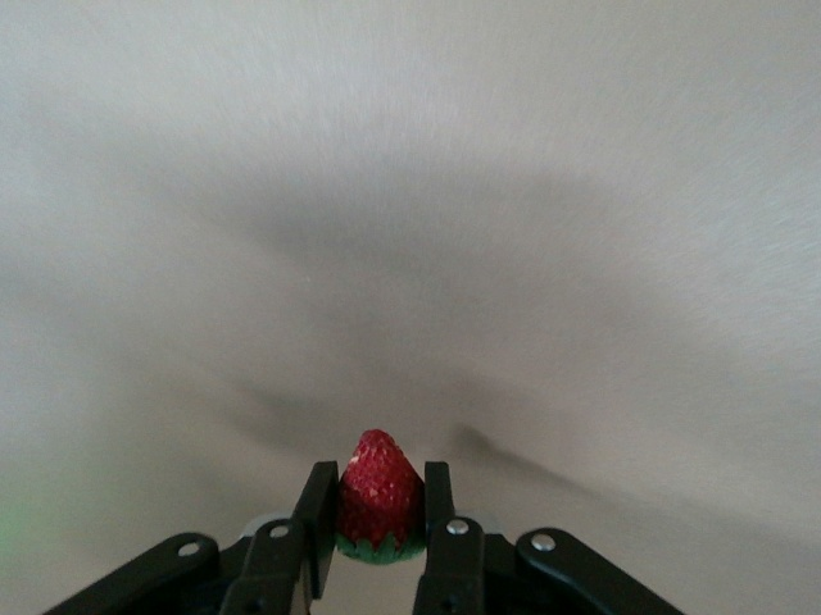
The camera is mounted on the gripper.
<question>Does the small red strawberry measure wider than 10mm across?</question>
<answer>Yes</answer>
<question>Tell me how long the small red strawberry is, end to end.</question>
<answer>37mm</answer>
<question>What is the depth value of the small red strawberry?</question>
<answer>137mm</answer>
